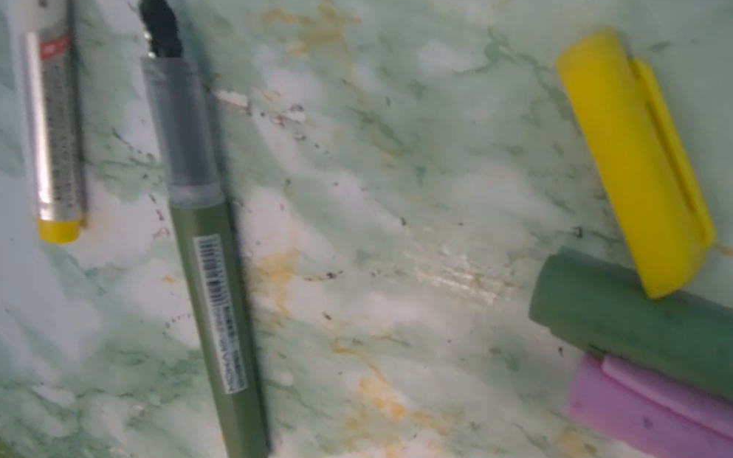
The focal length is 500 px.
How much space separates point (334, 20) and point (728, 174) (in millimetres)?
81

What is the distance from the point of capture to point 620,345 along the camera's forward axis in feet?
0.265

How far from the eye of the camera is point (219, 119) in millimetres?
134

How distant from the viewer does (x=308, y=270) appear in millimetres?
133

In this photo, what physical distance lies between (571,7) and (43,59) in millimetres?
126

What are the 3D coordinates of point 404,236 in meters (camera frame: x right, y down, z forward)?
(0.010, 0.002, 0.114)

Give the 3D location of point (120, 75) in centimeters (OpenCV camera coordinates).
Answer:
(-5.6, -3.4, 14.9)

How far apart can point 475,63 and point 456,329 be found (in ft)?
0.180

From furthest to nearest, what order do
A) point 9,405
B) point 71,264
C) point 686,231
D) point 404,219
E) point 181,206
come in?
point 9,405 > point 71,264 > point 181,206 > point 404,219 > point 686,231

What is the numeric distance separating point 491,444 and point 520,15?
92 mm

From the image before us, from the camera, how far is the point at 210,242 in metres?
0.137

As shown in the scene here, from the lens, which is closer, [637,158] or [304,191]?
[637,158]

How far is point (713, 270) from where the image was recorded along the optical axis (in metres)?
0.077

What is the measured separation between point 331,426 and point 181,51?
0.312 feet

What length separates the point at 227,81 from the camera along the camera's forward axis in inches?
5.10

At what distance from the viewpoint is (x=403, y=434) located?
5.22 inches

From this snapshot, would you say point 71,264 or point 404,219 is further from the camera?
point 71,264

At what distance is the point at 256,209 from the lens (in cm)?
13.7

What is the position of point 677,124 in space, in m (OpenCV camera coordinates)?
(0.052, -0.017, 0.075)

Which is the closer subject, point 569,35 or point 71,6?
point 569,35

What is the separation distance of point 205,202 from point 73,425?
0.450ft

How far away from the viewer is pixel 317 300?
0.135 metres

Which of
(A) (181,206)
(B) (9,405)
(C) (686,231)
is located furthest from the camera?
(B) (9,405)
